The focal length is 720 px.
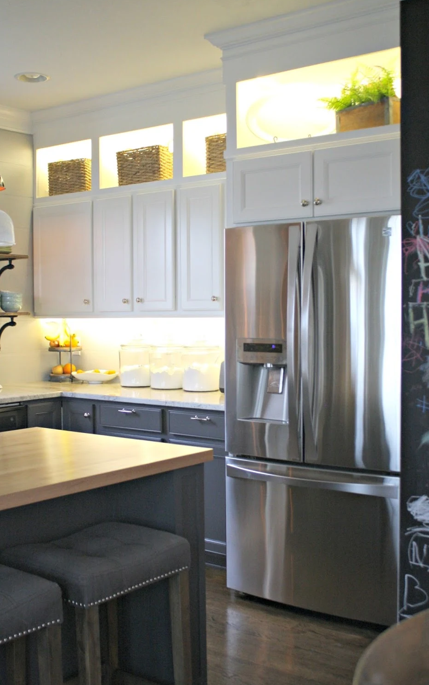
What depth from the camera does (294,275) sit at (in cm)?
329

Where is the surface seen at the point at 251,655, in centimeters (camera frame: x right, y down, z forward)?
(15, 127, 294)

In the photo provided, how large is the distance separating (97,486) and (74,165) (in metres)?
3.39

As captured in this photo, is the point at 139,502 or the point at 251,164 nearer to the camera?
the point at 139,502

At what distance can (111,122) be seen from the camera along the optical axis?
4.81m

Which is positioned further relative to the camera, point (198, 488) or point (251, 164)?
point (251, 164)

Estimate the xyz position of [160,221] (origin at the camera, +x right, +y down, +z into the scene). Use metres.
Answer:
(-0.34, -0.75, 4.52)

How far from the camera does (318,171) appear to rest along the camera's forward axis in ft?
11.3

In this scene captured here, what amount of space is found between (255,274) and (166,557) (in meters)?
1.66

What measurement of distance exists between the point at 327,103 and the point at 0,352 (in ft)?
9.10

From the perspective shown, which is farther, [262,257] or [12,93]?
[12,93]

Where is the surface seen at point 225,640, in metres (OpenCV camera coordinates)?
(0.05, 1.26, 3.06)

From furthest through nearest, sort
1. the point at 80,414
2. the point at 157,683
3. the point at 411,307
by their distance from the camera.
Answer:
the point at 80,414, the point at 411,307, the point at 157,683

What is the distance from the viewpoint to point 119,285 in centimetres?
475

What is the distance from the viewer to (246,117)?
12.7 feet

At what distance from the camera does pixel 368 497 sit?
316cm

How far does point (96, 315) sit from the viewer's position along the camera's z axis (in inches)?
192

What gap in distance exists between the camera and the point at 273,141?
13.0 feet

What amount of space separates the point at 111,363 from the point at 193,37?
235 centimetres

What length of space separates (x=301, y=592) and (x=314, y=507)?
415mm

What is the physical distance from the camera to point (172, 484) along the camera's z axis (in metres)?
2.39

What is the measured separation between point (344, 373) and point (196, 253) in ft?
4.96

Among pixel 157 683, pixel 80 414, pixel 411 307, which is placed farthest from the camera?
pixel 80 414
